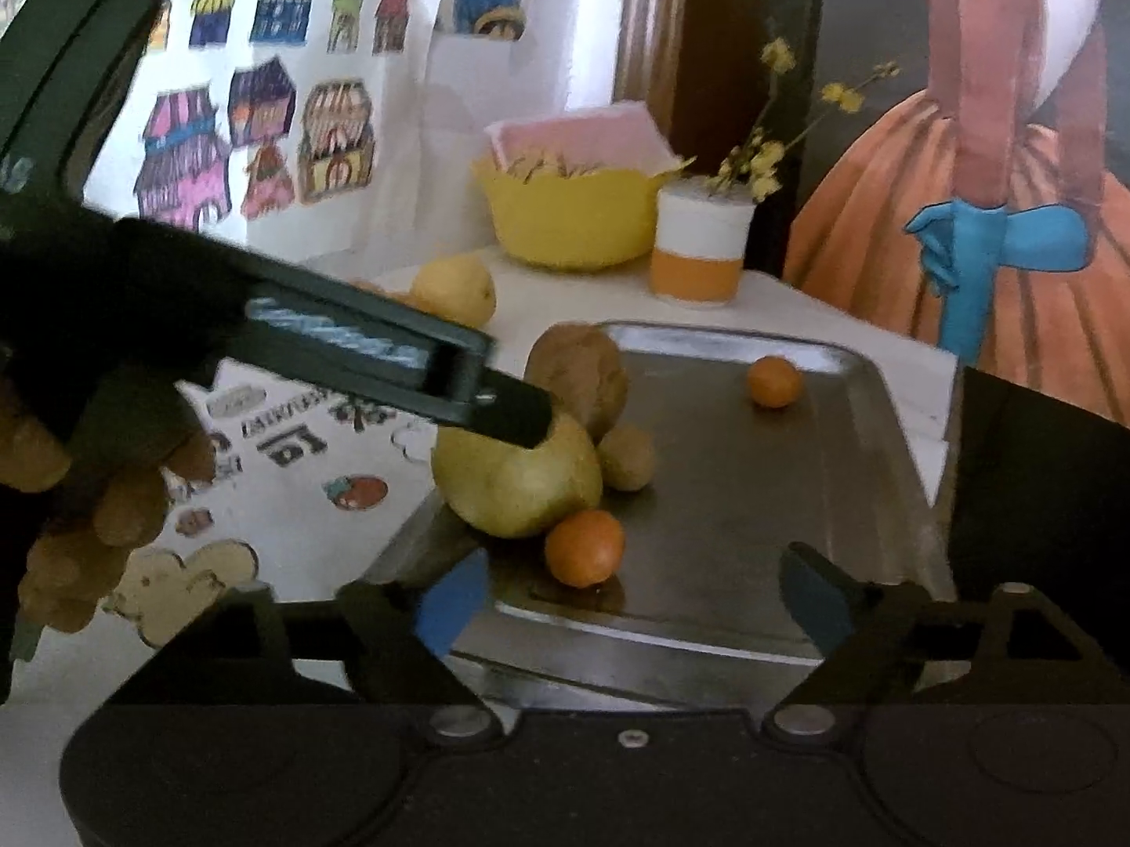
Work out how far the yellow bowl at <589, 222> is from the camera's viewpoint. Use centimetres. The yellow bowl at <589, 222> appears at a camera distance of 48.9 cm.
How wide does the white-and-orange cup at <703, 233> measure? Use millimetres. For the white-and-orange cup at <703, 233>, the width is 76 mm.
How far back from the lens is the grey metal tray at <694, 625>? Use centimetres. The grey metal tray at <694, 625> has a depth from the camera of 19.1 cm.
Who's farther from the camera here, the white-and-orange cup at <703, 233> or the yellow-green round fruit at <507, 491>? Ranking the white-and-orange cup at <703, 233> and the yellow-green round fruit at <507, 491> by depth, the farther comes out as the white-and-orange cup.
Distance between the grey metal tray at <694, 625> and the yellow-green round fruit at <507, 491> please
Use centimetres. The distance separating the grey metal tray at <694, 625> and the yellow-green round fruit at <507, 491> is roughly 7.9 cm.
